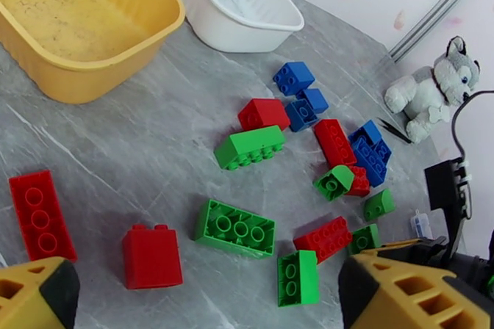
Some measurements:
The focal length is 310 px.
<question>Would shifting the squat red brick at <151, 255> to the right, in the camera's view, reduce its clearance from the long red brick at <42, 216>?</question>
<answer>no</answer>
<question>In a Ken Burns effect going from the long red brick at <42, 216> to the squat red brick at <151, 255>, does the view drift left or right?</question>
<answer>right</answer>
